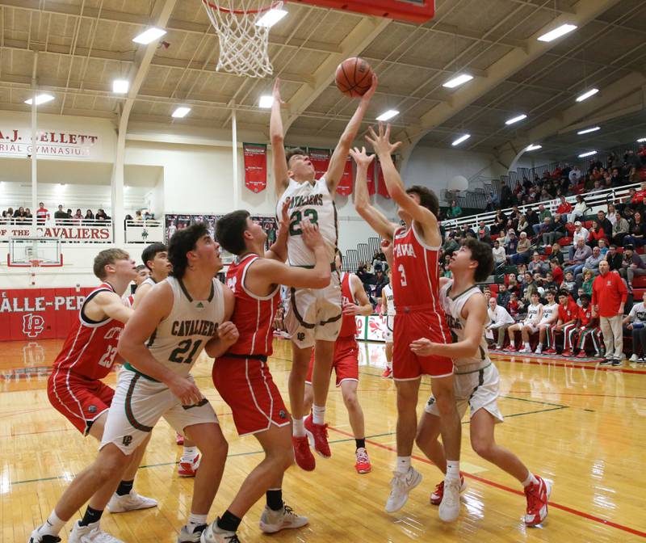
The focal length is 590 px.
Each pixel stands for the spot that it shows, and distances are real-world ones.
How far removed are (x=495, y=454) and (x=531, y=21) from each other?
16.8 m

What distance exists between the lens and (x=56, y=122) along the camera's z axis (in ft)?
70.9

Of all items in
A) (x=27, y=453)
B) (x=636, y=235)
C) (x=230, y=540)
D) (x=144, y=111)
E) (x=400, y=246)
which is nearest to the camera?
(x=230, y=540)

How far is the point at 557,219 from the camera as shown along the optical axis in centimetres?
1766

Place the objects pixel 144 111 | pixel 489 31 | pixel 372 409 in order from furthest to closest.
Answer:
1. pixel 144 111
2. pixel 489 31
3. pixel 372 409

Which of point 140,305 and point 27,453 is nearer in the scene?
point 140,305

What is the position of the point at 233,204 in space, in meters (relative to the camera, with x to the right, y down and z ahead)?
(-3.51, -2.62, 23.11)

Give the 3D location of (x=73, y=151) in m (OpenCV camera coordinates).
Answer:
(-9.26, -4.44, 21.77)

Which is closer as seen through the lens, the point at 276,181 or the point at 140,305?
the point at 140,305

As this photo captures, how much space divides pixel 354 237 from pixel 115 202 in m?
10.1

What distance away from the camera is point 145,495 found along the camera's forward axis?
4.36 m

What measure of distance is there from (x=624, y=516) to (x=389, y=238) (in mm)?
2352

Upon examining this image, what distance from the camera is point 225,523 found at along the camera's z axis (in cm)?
308

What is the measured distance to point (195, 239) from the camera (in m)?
3.22

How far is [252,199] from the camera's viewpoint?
24.3 m

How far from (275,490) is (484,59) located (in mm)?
18636

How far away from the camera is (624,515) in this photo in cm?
365

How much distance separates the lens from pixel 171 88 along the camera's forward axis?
20438mm

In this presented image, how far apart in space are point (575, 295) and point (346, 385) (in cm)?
1001

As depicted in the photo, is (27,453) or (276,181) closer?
(276,181)

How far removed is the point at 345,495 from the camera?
4.26 metres

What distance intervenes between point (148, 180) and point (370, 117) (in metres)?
9.65

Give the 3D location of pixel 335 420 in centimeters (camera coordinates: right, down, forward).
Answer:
(15, 177, 696)
